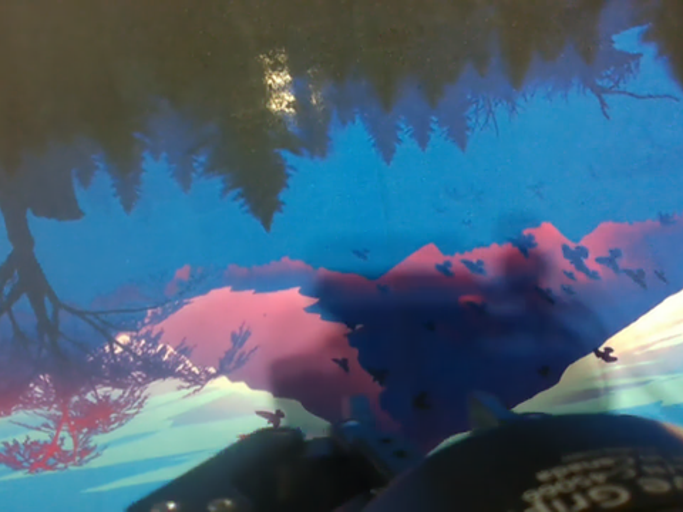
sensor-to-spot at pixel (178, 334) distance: 420 mm
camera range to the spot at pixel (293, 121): 407 mm
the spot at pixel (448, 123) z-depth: 413 mm
